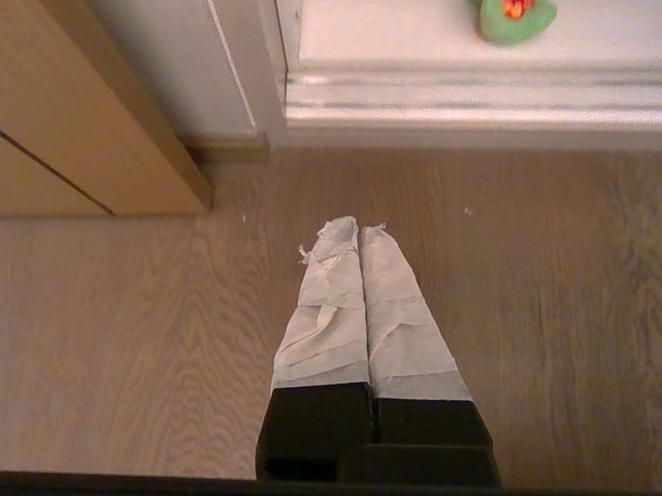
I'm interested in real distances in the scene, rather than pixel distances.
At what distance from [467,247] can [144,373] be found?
1.650 ft

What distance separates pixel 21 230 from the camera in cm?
68.7

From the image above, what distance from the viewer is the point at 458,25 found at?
0.686 m

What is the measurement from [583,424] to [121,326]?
0.655 m

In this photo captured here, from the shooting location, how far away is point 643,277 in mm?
657

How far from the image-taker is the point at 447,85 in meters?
0.671

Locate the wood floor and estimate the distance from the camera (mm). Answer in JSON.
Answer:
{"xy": [76, 331], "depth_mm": 642}

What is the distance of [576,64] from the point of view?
67.0 cm

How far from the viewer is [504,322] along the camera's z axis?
0.641m

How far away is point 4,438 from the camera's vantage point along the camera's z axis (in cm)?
60.3

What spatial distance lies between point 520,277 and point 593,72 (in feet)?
1.048

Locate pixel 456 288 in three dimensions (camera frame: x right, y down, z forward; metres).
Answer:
(0.181, 0.060, 0.655)

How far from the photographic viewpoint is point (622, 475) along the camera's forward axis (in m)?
0.585

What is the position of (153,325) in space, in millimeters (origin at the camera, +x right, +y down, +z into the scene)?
(-260, 114, 643)

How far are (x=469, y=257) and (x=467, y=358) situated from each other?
145mm
